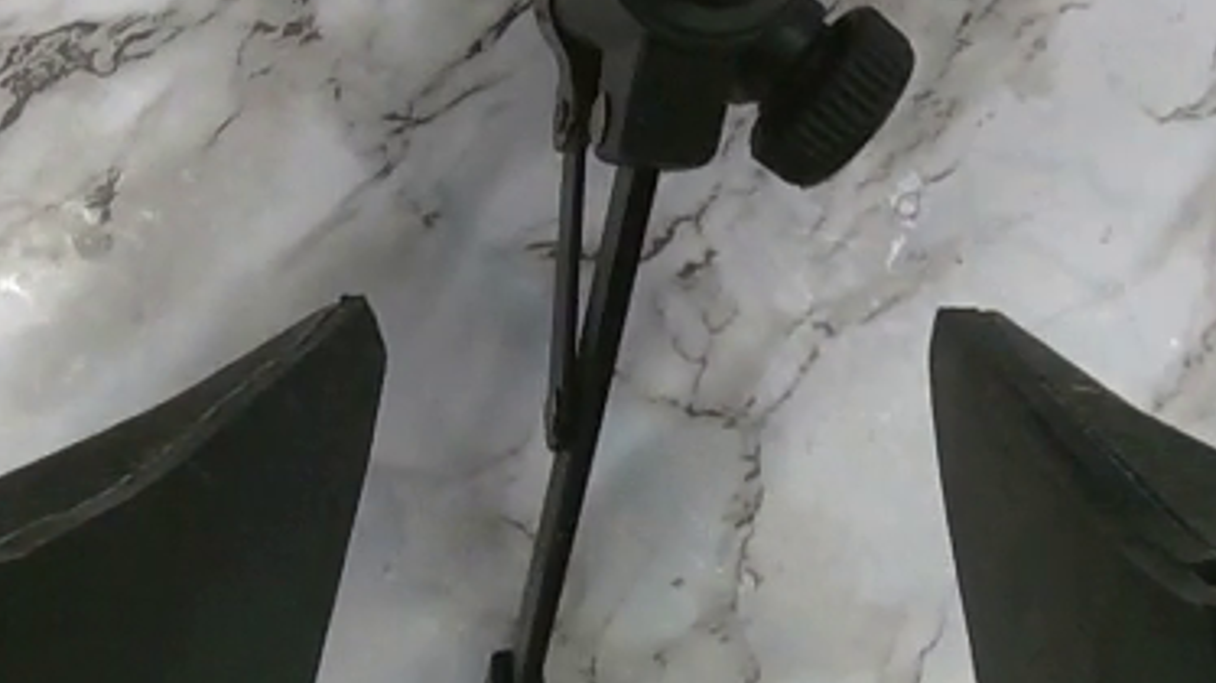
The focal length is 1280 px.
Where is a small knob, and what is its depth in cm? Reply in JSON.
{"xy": [843, 86], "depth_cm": 13.7}
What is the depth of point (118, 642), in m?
0.082
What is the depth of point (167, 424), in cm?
10.4
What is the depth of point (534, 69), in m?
0.191
